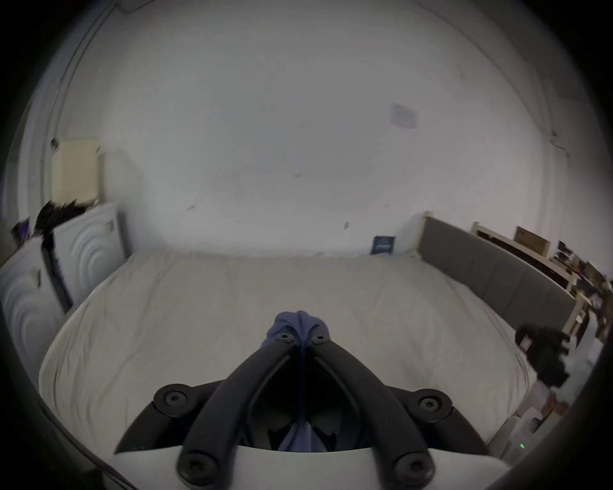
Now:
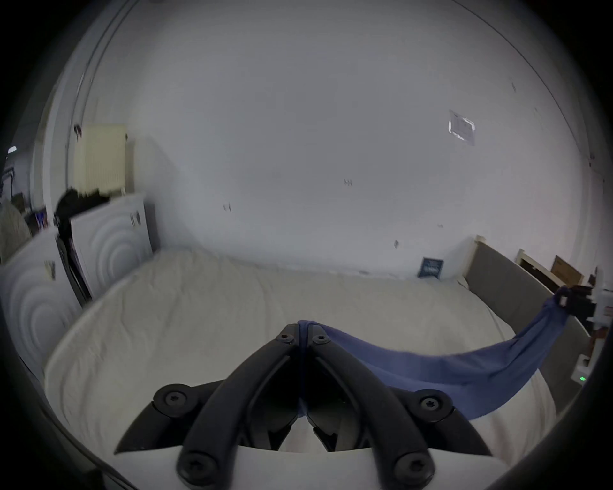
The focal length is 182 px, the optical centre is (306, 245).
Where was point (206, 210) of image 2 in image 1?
[173, 212]
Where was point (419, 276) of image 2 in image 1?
[372, 253]
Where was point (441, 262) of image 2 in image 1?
[392, 239]
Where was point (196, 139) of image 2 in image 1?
[161, 147]
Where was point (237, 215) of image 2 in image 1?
[200, 213]
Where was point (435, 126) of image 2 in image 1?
[374, 118]
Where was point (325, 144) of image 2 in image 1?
[274, 143]
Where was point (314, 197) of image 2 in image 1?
[267, 190]
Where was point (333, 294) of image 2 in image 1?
[290, 272]
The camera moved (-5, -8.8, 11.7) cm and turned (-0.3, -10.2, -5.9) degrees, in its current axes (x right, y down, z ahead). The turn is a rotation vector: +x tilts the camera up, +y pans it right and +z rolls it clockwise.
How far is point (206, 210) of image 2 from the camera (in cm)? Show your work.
Match in image 1: (173, 212)
Lens distortion: too large to triangulate
Depth ≈ 96.2 cm
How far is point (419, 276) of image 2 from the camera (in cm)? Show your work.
Match in image 1: (372, 253)
Lens distortion: too large to triangulate
Depth ≈ 102.0 cm
